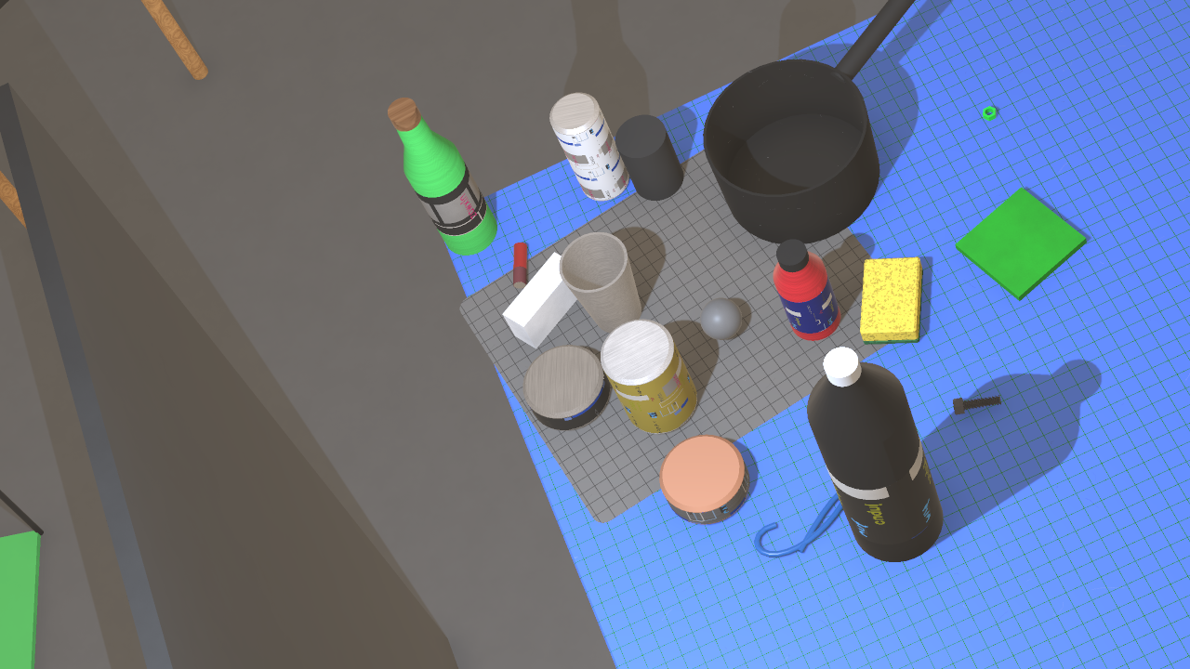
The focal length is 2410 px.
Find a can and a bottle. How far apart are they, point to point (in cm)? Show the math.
Can: at (649, 376), depth ≈ 233.2 cm
Bottle: at (805, 292), depth ≈ 235.5 cm
Offset in the image plane ≈ 17.4 cm
Depth offset = 235.5 - 233.2 = 2.3 cm
Straight-line distance = √(offset in the image plane² + depth offset²) = √(17.4² + 2.3²) = 17.6 cm
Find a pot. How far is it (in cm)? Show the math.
Location: (799, 142)
Edges: (799, 60), (871, 200)
Apparent size = √((871 - 799)² + (200 - 60)²) = 157 px
Physical size ≈ 16.4 cm
Depth = focal length · physical size / apparent size = 2410 · 16.4 / 157 = 251.7 cm
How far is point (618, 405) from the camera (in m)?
2.453
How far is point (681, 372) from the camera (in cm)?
237.2
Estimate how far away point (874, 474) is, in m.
2.132
